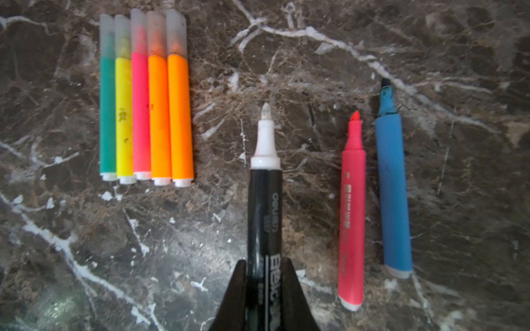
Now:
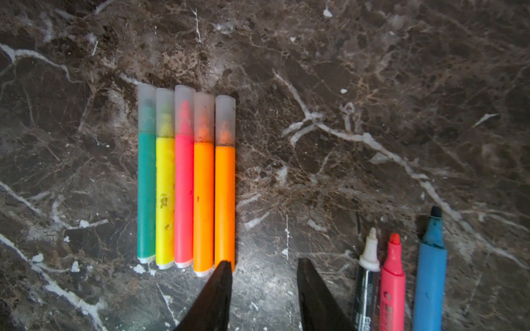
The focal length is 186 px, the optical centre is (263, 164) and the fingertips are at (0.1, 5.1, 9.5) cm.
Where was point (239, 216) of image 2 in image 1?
[196, 128]
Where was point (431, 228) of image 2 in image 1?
[382, 99]
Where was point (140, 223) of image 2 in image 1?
[102, 140]
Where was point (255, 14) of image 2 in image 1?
out of view
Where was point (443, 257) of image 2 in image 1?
[396, 122]
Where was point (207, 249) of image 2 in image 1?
[163, 157]
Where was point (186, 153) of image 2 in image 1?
[141, 69]
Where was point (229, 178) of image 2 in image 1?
[181, 85]
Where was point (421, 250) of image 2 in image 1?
[377, 126]
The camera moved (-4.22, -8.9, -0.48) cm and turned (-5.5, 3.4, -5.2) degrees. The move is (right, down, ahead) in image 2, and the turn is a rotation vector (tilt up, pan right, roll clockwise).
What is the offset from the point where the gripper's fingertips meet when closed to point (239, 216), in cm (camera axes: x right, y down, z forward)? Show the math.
In image 1: (196, 128)
Lens distortion: small
With the camera's turn undone = (196, 128) rotated by (5.5, -3.4, 5.2) degrees = (186, 101)
Disparity in y = 101 - 216 = -115 px
Pixels from centre = 101 - 164 = -63 px
Depth = (focal length * move down - pixels from centre * move ahead) / disparity = (186 * (-8.9) - (-63) * (-0.48)) / (-115) = (-1655.4 - 30.24) / (-115) = -1685.64 / (-115) = 14.7 cm
Right of the camera ≈ -1.9 cm
Down from the camera ≈ 3.8 cm
From the fingertips = (right, down, depth) - fingertips = (-1.9, 3.8, 14.7) - (0.1, 5.1, 9.5) = (-2.0, -1.3, 5.2) cm
Between the fingers? no
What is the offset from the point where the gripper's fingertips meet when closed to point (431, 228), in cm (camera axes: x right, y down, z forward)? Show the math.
In image 1: (382, 99)
Lens distortion: small
With the camera's turn undone = (382, 99) rotated by (5.5, -3.4, 5.2) degrees = (377, 92)
Disparity in y = 92 - 228 = -136 px
Pixels from centre = 92 - 164 = -72 px
Depth = (focal length * move down - pixels from centre * move ahead) / disparity = (186 * (-8.9) - (-72) * (-0.48)) / (-136) = (-1655.4 - 34.56) / (-136) = -1689.96 / (-136) = 12.4 cm
Right of the camera ≈ 11.2 cm
Down from the camera ≈ 4.0 cm
From the fingertips = (right, down, depth) - fingertips = (11.2, 4.0, 12.4) - (0.1, 5.1, 9.5) = (11.1, -1.1, 2.9) cm
Between the fingers? no
